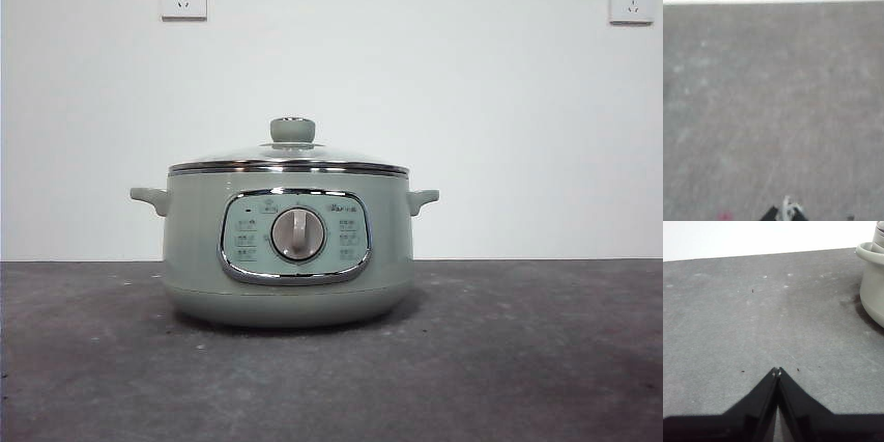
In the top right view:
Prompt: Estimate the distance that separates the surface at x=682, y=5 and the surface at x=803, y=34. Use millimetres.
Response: approximately 259mm

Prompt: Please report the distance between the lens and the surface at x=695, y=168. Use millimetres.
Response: approximately 343mm

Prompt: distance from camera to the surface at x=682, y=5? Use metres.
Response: approximately 0.747m

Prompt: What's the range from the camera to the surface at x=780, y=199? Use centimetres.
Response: approximately 30.6cm

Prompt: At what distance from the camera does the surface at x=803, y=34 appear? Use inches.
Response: approximately 23.9in

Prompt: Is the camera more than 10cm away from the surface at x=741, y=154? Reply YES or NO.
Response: YES

